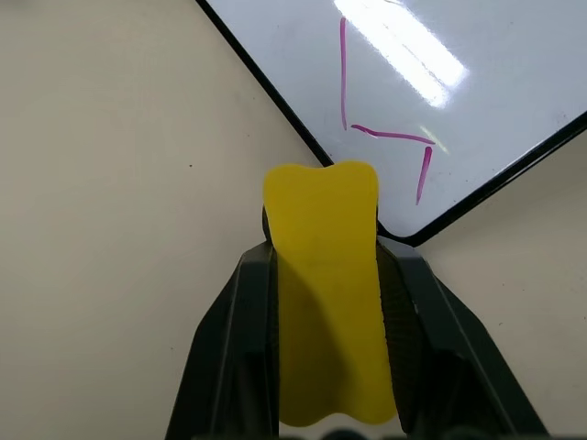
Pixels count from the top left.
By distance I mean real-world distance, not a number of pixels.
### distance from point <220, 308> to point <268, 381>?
1.6 cm

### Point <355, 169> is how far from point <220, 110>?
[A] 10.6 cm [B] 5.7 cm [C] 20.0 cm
A

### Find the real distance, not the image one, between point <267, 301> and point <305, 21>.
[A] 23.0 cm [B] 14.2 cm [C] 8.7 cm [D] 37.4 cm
B

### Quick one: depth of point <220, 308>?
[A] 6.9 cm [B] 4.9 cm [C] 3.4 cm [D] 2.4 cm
A

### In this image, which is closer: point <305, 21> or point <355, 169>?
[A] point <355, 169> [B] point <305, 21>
A

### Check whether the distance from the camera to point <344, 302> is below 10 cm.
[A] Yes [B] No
A

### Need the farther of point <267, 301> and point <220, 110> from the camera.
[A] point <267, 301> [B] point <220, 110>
B

